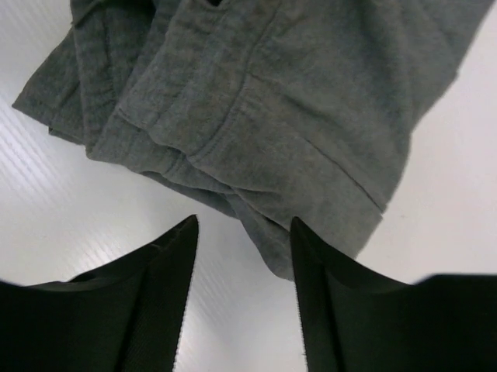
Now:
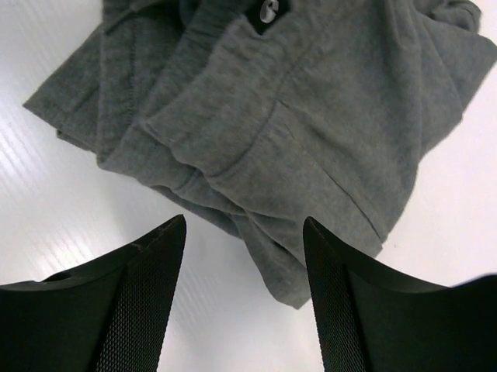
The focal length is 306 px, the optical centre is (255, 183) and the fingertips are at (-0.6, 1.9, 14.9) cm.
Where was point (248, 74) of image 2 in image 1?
[210, 47]
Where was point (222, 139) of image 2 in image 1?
[193, 116]
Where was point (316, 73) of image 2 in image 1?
[285, 41]
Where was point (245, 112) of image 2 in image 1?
[212, 87]
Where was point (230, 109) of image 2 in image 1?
[195, 85]
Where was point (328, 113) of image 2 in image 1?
[306, 82]
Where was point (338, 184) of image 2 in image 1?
[325, 154]
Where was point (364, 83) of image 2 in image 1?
[344, 47]
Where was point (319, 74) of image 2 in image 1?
[289, 42]
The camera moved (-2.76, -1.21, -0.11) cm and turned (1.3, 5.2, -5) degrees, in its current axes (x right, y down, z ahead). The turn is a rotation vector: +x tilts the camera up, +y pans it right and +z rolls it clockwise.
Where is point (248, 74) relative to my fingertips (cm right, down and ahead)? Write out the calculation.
Same point in image 1: (210, 47)
Lens distortion: small
Corrected for the turn = (210, 47) rotated by (-1.3, -5.2, 5) degrees = (194, 49)
Shift in x = 194 - 248 = -54 px
Pixels from centre = 194 - 255 = -61 px
Depth = (focal length × move right - pixels from centre × move ahead) / shift = (306 × (-2.76) - (-61) × (-0.11)) / (-54) = (-844.56 - 6.71) / (-54) = -851.27 / (-54) = 15.8 cm
Right of the camera = (x - centre x) × depth / focal length = (248 - 255) × 15.8 / 306 = -0.4 cm
Down from the camera = (y - centre y) × depth / focal length = (74 - 183) × 15.8 / 306 = -5.6 cm
From the fingertips = (right, down, depth) - fingertips = (-0.4, -5.6, 15.8) - (-0.6, 1.9, 14.9) = (0.2, -7.5, 0.9) cm
Would closing now pinch that exact spot? no
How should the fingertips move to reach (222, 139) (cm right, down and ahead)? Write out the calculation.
Same point in image 1: (193, 116)
Lens distortion: small
Corrected for the turn = (193, 116) rotated by (-1.3, -5.2, 5) degrees = (170, 115)
Shift in x = 170 - 222 = -52 px
Pixels from centre = 170 - 255 = -85 px
Depth = (focal length × move right - pixels from centre × move ahead) / shift = (306 × (-2.76) - (-85) × (-0.11)) / (-52) = (-844.56 - 9.35) / (-52) = -853.91 / (-52) = 16.4 cm
Right of the camera = (x - centre x) × depth / focal length = (222 - 255) × 16.4 / 306 = -1.8 cm
Down from the camera = (y - centre y) × depth / focal length = (139 - 183) × 16.4 / 306 = -2.4 cm
From the fingertips = (right, down, depth) - fingertips = (-1.8, -2.4, 16.4) - (-0.6, 1.9, 14.9) = (-1.2, -4.3, 1.5) cm
Would closing now pinch that exact spot? no
